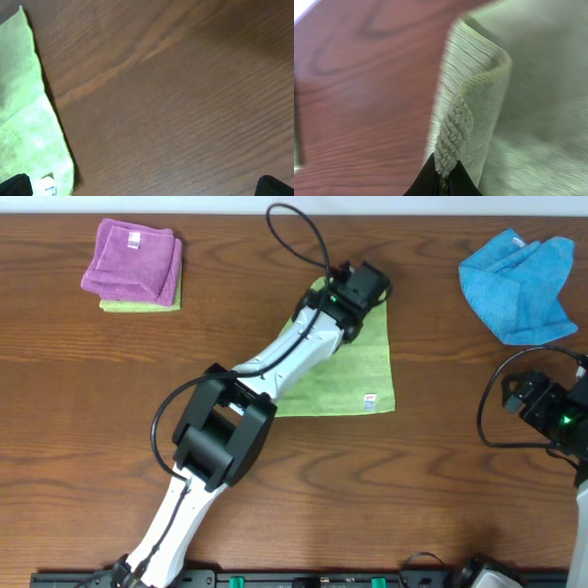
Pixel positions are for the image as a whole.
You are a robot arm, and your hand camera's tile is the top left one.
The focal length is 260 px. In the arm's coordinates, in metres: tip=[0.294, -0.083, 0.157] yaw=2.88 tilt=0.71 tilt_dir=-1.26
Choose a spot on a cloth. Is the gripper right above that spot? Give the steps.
Cloth: at (0, 117)
Where the gripper would land: (216, 161)
Gap right in the image ≈ -0.310 m
Gap up in the image ≈ 0.051 m
Image right, in the arm's axes = (cos(yaw), sin(yaw)) = (cos(2.88), sin(2.88)) = (-0.966, 0.259)
Image up, in the arm's axes = (-sin(yaw), cos(yaw)) = (-0.259, -0.966)
Move = gap right × image right + gap up × image up = -0.310 × (-0.966, 0.259) + 0.051 × (-0.259, -0.966) = (0.286, -0.130) m
Target = tip + move = (0.294, -0.083) + (0.286, -0.130) = (0.580, -0.213) m
Length of the move = √(0.286² + (-0.130)²) = 0.314 m
Lined up (within 0.02 m)? 0.314 ≥ 0.02, so no
